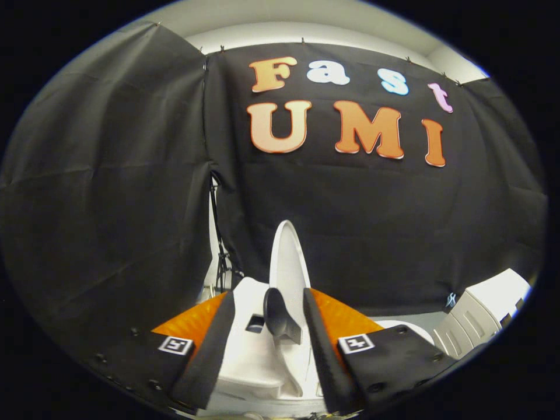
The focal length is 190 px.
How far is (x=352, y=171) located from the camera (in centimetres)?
91.8

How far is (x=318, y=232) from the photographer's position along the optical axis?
103.0 cm

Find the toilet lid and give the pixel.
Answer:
(288,256)

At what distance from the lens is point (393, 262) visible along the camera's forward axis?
3.136ft

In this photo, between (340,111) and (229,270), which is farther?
(229,270)

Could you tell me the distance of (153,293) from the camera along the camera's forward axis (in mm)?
653

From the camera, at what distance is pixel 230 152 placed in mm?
1056

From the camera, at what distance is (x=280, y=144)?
972 millimetres

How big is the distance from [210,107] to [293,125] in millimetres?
516

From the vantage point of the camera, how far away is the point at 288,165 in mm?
990

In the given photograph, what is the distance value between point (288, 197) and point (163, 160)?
67.2 cm

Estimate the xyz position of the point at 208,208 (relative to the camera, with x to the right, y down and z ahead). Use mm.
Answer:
(-421, -12, 1074)

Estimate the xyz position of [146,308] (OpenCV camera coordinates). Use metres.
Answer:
(-0.600, 0.509, 0.592)

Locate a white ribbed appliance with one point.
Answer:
(482, 321)

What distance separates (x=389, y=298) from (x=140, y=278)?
146.1 centimetres

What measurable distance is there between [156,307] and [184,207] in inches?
23.79

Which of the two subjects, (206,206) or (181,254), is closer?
(181,254)

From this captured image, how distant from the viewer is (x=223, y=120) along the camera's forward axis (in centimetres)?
98.2

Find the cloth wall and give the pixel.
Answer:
[97, 204]
